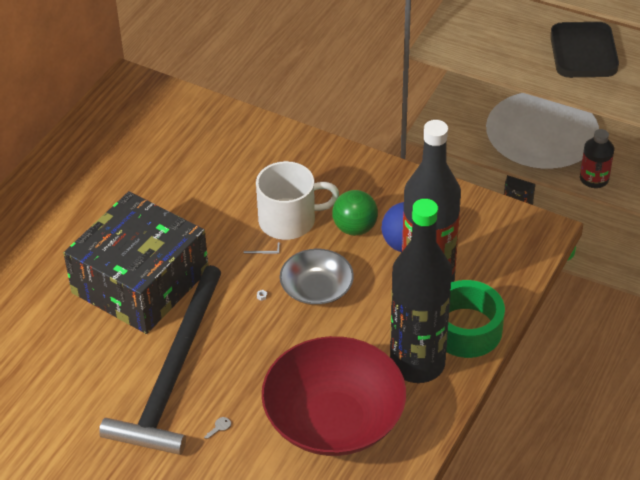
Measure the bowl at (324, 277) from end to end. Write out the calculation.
Real size ≈ 10.3 cm
Endpoints: (280, 277), (353, 277)
Apparent size = 353 − 280 = 73 px
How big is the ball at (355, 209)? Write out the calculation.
Real size ≈ 6.5 cm
Endpoints: (355, 190), (355, 235)
Apparent size = 235 − 190 = 45 px
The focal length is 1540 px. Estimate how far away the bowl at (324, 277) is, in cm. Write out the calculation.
Depth = focal length × real size / apparent size = 1540 × 10.3 / 73 = 217.3 cm
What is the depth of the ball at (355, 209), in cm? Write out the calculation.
Depth = focal length × real size / apparent size = 1540 × 6.5 / 45 = 222.4 cm
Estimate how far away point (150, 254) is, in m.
2.12
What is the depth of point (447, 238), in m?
2.08
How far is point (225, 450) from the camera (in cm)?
200.3
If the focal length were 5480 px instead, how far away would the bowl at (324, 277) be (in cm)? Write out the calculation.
Depth = focal length × real size / apparent size = 5480 × 10.3 / 73 = 773.2 cm
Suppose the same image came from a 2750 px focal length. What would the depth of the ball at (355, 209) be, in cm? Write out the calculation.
Depth = focal length × real size / apparent size = 2750 × 6.5 / 45 = 397.2 cm
